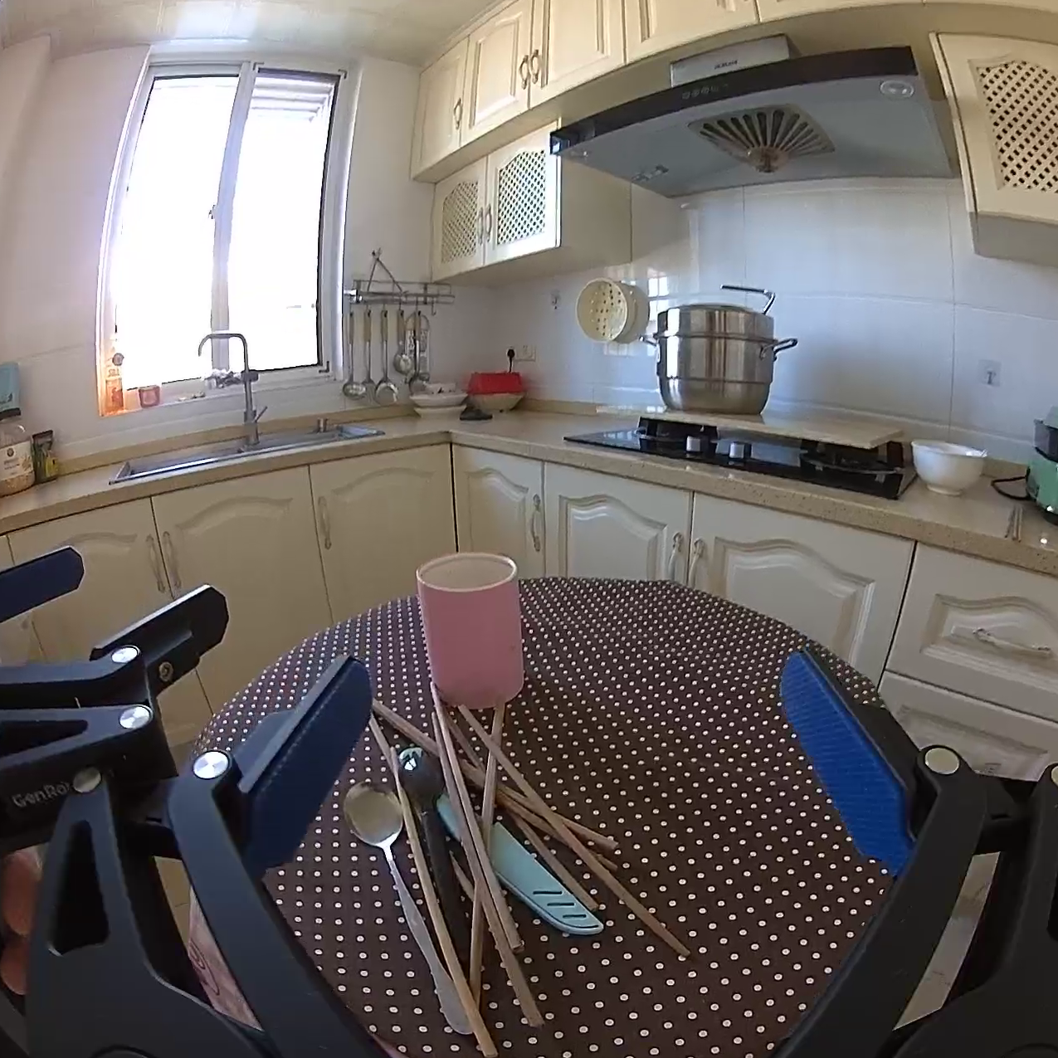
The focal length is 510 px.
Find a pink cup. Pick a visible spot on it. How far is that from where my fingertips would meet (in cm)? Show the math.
Where the fingertips would meet: at (581, 652), depth ≈ 12.9 cm
Pink cup: at (472, 630), depth ≈ 37.4 cm
Ahead = object depth - fingertip depth = 37.4 - 12.9 = 24.5 cm
Right of the fingertips ≈ -8.0 cm
Down from the fingertips ≈ 5.3 cm
Straight-line distance = √(ahead² + right² + down²) = √(24.5² + (-8.0)² + 5.3²) = 26.3 cm
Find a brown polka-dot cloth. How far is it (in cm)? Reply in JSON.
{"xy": [697, 746], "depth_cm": 34.4}
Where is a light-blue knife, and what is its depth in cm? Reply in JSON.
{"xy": [542, 878], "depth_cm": 22.9}
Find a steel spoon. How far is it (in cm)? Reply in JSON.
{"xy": [372, 819], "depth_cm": 25.9}
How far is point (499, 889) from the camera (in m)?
0.21
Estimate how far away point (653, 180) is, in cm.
125.6
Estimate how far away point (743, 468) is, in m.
0.91
